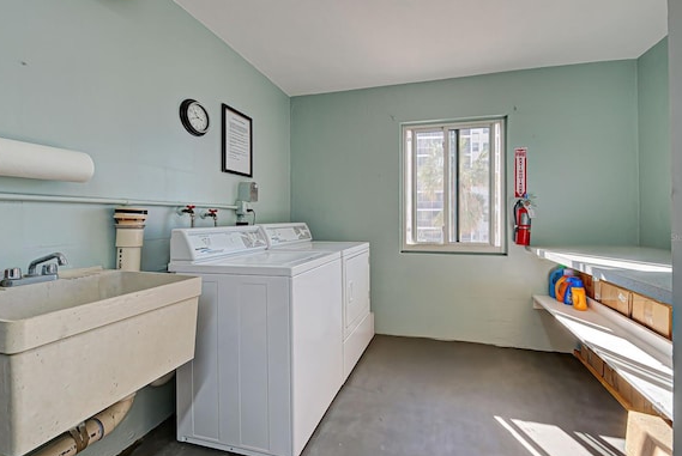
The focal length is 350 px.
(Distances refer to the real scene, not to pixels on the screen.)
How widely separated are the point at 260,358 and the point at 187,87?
1651 mm

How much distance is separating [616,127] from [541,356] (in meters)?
1.95

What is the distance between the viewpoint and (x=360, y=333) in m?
2.78

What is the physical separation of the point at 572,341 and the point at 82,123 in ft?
12.1

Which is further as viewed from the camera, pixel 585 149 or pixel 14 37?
pixel 585 149

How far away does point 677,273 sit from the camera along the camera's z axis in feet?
1.74

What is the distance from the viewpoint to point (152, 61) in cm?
186

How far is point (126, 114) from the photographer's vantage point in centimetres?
170

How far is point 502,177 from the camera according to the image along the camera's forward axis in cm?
310

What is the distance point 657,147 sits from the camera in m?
2.61

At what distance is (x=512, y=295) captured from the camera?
10.1 feet

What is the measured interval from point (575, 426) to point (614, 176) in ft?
6.60

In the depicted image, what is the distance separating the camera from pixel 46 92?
1359 mm

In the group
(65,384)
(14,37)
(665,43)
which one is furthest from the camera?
(665,43)

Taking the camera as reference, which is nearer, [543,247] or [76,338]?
[76,338]

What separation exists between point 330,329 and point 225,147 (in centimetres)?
146

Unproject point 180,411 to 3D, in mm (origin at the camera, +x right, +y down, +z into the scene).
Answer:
(-826, 942, 1730)

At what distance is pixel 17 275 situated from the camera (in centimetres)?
117

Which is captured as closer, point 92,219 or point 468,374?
point 92,219

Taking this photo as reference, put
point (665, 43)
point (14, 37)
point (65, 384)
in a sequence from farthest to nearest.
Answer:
point (665, 43), point (14, 37), point (65, 384)

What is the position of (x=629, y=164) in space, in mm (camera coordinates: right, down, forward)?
(2302, -504, 2871)

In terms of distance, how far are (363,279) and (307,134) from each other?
1.61 m

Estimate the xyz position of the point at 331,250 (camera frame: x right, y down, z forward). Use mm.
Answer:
(-68, 155, 2332)
